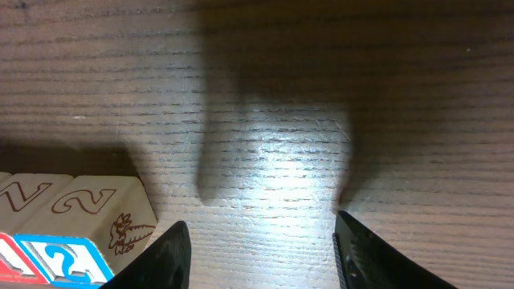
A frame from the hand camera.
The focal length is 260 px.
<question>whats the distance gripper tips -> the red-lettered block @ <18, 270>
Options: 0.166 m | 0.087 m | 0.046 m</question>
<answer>0.087 m</answer>
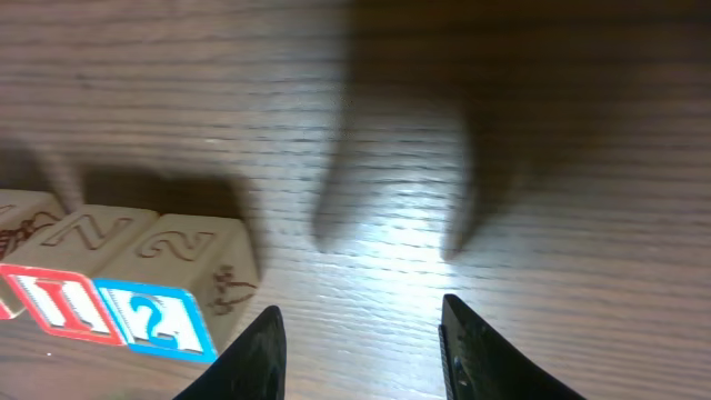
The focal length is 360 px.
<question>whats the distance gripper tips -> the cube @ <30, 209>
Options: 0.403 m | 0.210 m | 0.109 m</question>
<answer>0.109 m</answer>
